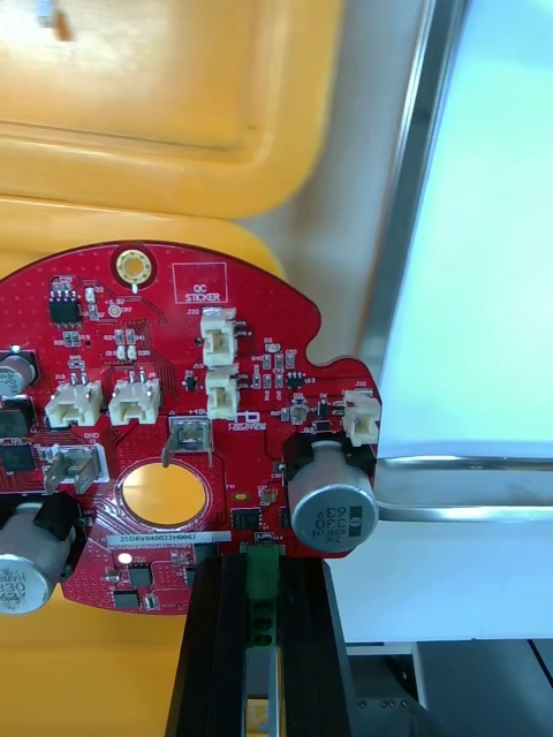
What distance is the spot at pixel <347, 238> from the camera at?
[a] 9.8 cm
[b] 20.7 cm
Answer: b
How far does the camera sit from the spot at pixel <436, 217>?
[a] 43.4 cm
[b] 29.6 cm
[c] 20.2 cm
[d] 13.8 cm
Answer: c
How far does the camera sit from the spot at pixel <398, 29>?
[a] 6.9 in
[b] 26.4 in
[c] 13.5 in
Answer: a
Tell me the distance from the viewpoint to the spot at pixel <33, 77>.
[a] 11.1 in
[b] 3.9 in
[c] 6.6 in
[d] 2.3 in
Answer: c
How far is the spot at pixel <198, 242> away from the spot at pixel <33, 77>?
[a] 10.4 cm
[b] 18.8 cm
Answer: a
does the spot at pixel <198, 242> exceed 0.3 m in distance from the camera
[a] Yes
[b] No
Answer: b
